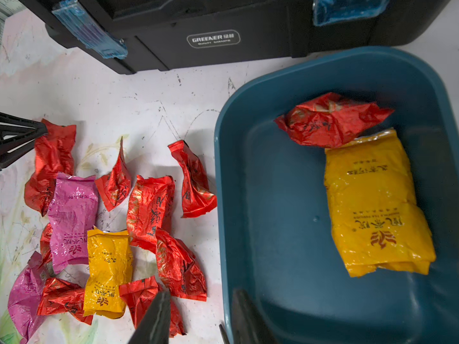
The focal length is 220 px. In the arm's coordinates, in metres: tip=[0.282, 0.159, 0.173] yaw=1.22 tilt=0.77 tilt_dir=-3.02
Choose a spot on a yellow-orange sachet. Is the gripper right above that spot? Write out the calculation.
Yellow-orange sachet: pixel (373, 205)
Going straight down, the gripper lands at: (258, 257)
Gap right in the image ≈ 0.100 m
Gap up in the image ≈ 0.047 m
Image right, in the arm's axes = (cos(yaw), sin(yaw)) = (cos(1.22), sin(1.22)) = (0.344, 0.939)
Image up, in the arm's axes = (-sin(yaw), cos(yaw)) = (-0.939, 0.344)
Move = gap right × image right + gap up × image up = 0.100 × (0.344, 0.939) + 0.047 × (-0.939, 0.344) = (-0.010, 0.110) m
Target = tip + move = (0.282, 0.159) + (-0.010, 0.110) = (0.272, 0.269) m
Distance to move = √((-0.010)² + 0.110²) = 0.110 m
Lined up (within 0.02 m)? 0.110 ≥ 0.02, so no
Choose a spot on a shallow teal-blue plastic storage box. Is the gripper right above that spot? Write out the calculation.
Shallow teal-blue plastic storage box: pixel (267, 198)
Going straight down, the gripper lands at: (258, 257)
Gap right in the image ≈ 0.013 m
Gap up in the image ≈ 0.060 m
Image right, in the arm's axes = (cos(yaw), sin(yaw)) = (cos(1.22), sin(1.22)) = (0.344, 0.939)
Image up, in the arm's axes = (-sin(yaw), cos(yaw)) = (-0.939, 0.344)
Move = gap right × image right + gap up × image up = 0.013 × (0.344, 0.939) + 0.060 × (-0.939, 0.344) = (-0.052, 0.033) m
Target = tip + move = (0.282, 0.159) + (-0.052, 0.033) = (0.230, 0.192) m
Distance to move = √((-0.052)² + 0.033²) = 0.062 m
Lined up (within 0.02 m)? 0.062 ≥ 0.02, so no
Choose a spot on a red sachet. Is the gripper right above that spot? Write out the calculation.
Red sachet: pixel (329, 120)
Going straight down, the gripper lands at: (258, 257)
Gap right in the image ≈ 0.074 m
Gap up in the image ≈ 0.117 m
Image right, in the arm's axes = (cos(yaw), sin(yaw)) = (cos(1.22), sin(1.22)) = (0.344, 0.939)
Image up, in the arm's axes = (-sin(yaw), cos(yaw)) = (-0.939, 0.344)
Move = gap right × image right + gap up × image up = 0.074 × (0.344, 0.939) + 0.117 × (-0.939, 0.344) = (-0.084, 0.110) m
Target = tip + move = (0.282, 0.159) + (-0.084, 0.110) = (0.198, 0.269) m
Distance to move = √((-0.084)² + 0.110²) = 0.138 m
Lined up (within 0.02 m)? 0.138 ≥ 0.02, so no
